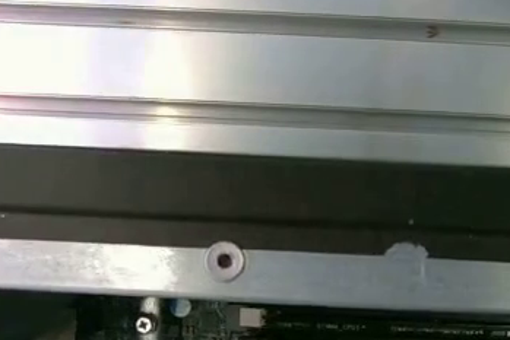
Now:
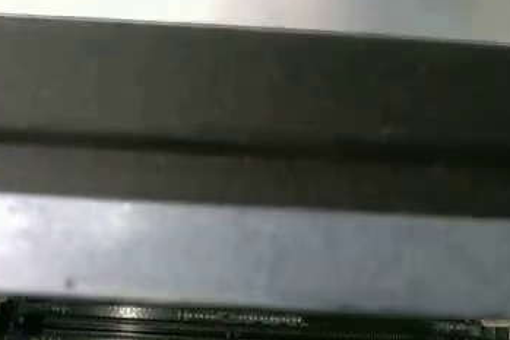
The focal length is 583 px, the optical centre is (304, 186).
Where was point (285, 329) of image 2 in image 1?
hidden
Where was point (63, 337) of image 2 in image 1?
hidden
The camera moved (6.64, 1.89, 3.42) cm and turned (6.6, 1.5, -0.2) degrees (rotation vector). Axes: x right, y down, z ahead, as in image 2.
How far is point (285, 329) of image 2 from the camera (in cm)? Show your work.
Match in image 1: hidden, so can't triangulate
Estimated depth ≈ 18.1 cm
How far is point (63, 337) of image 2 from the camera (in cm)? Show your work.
Match in image 1: hidden, so can't triangulate
Estimated depth ≈ 17.8 cm
